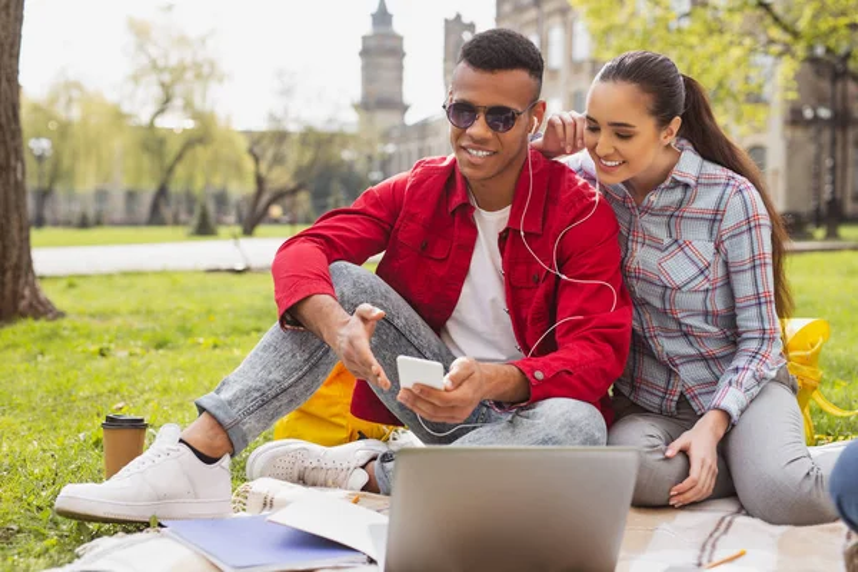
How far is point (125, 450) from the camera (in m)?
3.135
